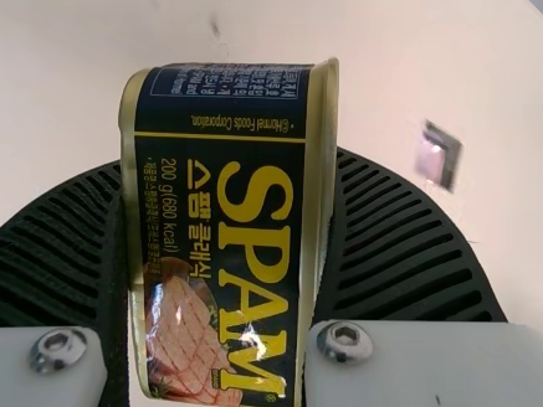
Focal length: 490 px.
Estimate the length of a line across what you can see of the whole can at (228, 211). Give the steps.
Physical size ≈ 8.3 cm
Edges: (228, 63), (228, 406)
Size in the image = 406 − 63 = 343 px
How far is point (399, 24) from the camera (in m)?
0.43
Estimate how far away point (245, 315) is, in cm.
11.2
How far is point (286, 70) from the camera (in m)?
0.11
